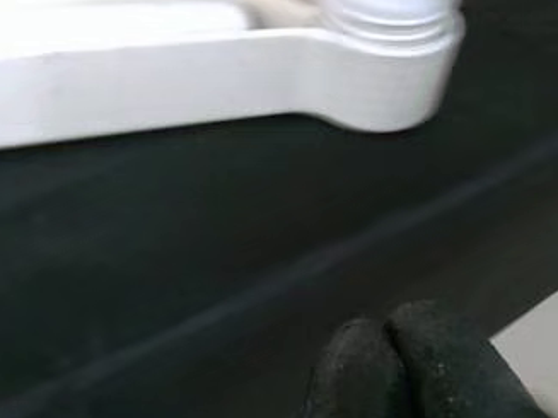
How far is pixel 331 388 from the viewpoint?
73mm

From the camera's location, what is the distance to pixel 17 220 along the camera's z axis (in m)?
0.261

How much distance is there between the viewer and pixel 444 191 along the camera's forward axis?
11.21 inches

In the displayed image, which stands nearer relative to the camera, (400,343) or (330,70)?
(400,343)

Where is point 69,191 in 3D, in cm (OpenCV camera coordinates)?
(-7.7, -0.6, 27.1)

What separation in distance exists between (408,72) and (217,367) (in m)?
0.137

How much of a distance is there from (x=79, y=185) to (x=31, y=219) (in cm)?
2.2

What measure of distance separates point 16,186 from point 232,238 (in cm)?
8.3

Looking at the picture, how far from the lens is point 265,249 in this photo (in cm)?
25.9

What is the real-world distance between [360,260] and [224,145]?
76 mm

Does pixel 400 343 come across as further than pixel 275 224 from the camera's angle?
No

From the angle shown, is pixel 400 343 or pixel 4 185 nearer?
pixel 400 343

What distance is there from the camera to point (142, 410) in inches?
9.31

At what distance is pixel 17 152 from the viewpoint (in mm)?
281

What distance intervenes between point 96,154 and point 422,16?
0.449 feet

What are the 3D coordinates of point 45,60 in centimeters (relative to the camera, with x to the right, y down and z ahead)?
(-8.2, -5.2, 26.2)

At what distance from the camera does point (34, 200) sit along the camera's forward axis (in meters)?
0.267

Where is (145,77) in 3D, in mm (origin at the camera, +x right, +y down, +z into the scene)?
(-50, -50, 278)

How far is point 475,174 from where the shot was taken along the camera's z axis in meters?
0.293

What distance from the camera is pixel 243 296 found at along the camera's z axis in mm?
247

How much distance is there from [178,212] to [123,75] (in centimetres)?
5.6
